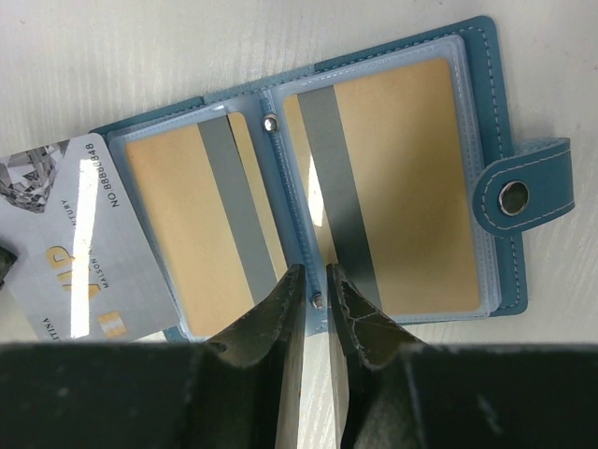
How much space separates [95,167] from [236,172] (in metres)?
0.061

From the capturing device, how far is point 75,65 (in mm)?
164

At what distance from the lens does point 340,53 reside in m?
0.137

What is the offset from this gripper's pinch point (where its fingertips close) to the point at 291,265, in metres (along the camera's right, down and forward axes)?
(-0.009, -0.002, 0.005)

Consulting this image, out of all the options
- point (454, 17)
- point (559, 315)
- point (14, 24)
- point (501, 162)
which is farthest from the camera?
point (14, 24)

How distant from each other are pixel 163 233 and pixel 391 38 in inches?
4.39

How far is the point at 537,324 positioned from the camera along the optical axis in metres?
0.149

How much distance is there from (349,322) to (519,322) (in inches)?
3.78

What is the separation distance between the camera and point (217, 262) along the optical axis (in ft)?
0.533

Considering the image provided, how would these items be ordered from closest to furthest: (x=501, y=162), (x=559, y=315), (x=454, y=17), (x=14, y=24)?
(x=501, y=162) → (x=454, y=17) → (x=559, y=315) → (x=14, y=24)

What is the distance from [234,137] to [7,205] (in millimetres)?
102

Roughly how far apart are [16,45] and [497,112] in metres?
0.187

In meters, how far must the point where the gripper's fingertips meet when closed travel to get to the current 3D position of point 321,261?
0.005

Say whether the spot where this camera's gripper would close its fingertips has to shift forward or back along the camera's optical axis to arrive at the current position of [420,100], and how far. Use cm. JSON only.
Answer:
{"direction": "back", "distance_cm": 2.5}

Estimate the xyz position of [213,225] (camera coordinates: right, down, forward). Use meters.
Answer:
(-0.033, 0.001, 0.157)

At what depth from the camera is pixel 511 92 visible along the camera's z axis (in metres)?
0.126

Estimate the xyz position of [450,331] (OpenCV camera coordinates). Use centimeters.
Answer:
(6.1, 4.3, 15.9)

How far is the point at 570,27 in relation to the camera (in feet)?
0.384

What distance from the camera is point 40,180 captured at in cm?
17.2

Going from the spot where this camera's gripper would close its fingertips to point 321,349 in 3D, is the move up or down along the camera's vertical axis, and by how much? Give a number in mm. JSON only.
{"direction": "down", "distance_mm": 37}

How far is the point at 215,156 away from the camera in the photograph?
148mm

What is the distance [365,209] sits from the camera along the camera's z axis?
0.139 meters

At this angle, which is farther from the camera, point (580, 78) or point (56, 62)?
point (56, 62)

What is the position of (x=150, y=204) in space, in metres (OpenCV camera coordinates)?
(-0.058, -0.008, 0.162)

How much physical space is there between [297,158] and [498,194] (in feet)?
0.215

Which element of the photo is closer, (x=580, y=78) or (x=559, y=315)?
(x=580, y=78)

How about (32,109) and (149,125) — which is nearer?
(149,125)
